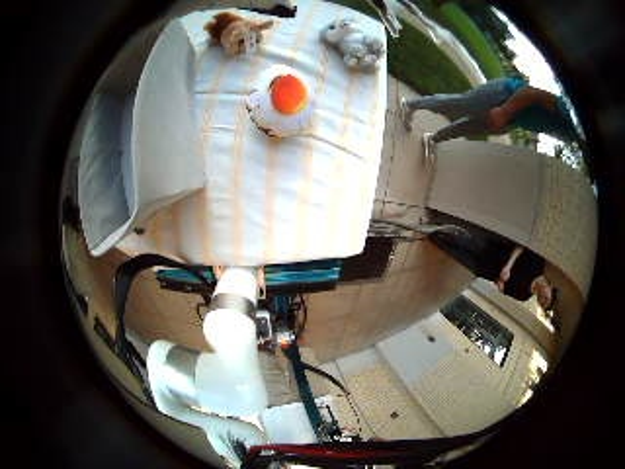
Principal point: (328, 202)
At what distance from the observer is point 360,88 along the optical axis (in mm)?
247

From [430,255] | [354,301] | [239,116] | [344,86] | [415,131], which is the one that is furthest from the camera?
[430,255]

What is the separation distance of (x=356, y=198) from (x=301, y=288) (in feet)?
0.988

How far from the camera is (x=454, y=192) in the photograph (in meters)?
1.144

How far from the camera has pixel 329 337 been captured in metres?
1.590

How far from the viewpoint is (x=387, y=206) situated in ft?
4.212

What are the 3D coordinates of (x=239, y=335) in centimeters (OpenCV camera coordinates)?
(-12.5, 17.2, 15.1)

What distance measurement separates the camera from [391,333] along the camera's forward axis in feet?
7.363

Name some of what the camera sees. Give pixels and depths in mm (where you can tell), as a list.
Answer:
- striped cloth [293, 196]: 265 mm
- brown plush animal [237, 32]
- grey plush animal [354, 43]
- fried-egg toy [284, 98]: 161 mm

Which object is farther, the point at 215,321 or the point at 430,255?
the point at 430,255

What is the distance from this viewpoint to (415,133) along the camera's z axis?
1181 mm

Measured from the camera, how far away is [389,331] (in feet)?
7.130

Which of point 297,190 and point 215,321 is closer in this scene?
point 215,321

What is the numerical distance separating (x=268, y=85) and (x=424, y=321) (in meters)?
4.419

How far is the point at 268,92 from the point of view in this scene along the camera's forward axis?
0.151 metres

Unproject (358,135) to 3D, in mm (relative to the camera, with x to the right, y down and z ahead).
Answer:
(66, -163, 275)

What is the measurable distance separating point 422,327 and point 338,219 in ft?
13.127

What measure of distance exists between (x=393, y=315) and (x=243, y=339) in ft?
8.598
